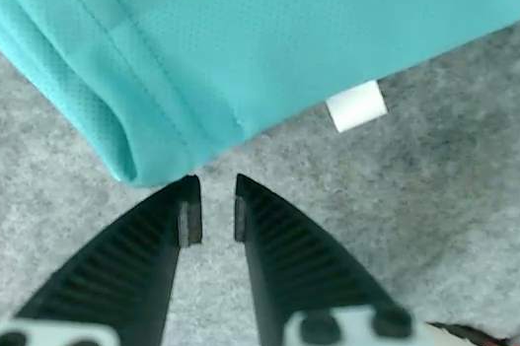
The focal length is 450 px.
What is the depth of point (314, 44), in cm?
11.6
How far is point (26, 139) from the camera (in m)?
0.121
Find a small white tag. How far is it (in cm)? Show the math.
Position in the image: (356, 107)
Opposite edges: (331, 117), (382, 95)
Apparent size = √((382 − 331)² + (117 − 95)²) = 56 px
Actual size ≈ 1.5 cm
Distance from the camera = focal length × actual size / apparent size = 450 × 1.5 / 56 = 12.1 cm
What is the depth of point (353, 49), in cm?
11.6
